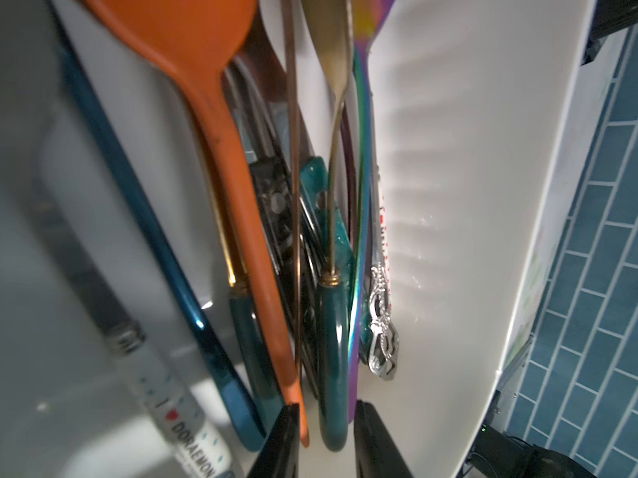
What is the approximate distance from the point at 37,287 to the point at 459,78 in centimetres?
13.8

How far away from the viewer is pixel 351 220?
0.104 m

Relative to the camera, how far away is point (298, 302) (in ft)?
0.317

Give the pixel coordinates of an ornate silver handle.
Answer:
[381,331]

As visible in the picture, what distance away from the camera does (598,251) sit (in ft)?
1.704

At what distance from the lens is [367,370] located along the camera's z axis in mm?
151

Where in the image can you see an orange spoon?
(217, 124)

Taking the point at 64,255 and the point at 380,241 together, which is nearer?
the point at 64,255

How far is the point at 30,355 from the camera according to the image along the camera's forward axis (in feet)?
0.220

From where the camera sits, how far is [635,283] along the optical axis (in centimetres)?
49.0

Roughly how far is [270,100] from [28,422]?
0.104 metres

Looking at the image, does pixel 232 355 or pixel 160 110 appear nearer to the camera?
pixel 160 110

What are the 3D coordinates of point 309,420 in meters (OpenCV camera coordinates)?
(-0.004, 0.080, 0.123)

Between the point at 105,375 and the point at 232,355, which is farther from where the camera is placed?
the point at 232,355

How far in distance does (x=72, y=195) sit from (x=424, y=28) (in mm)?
121

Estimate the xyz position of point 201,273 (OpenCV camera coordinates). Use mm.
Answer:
(-37, 11, 87)

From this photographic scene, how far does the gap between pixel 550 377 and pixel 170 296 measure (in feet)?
2.900

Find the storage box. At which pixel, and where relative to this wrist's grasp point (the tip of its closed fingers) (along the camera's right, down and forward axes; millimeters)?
(470, 206), offset (60, -67, 17)

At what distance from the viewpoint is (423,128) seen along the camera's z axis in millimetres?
114

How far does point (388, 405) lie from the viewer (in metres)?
0.138
